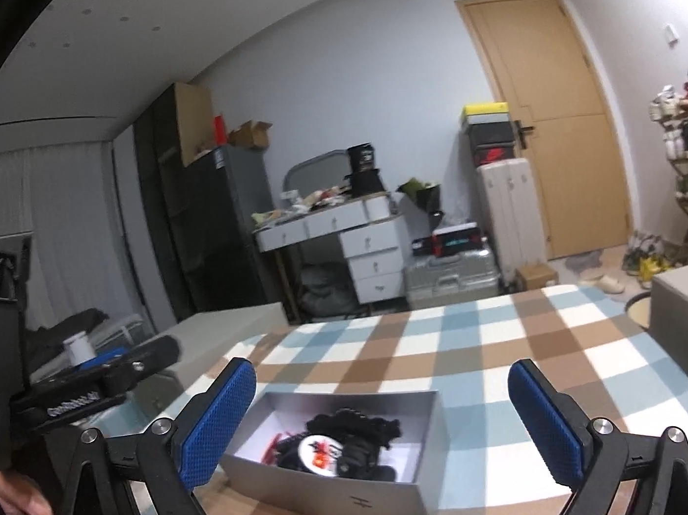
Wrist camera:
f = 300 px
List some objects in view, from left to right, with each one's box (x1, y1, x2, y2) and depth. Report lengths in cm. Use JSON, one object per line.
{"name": "cardboard box", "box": [173, 82, 214, 166], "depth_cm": 208.7}
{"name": "cardboard box", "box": [229, 120, 273, 149], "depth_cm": 210.9}
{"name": "silver suitcase", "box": [405, 245, 499, 309], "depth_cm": 146.0}
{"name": "yellow box", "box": [463, 102, 509, 117], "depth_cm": 149.5}
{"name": "white suitcase", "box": [477, 158, 547, 283], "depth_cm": 148.9}
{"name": "cardboard box", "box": [517, 264, 558, 290], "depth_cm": 135.5}

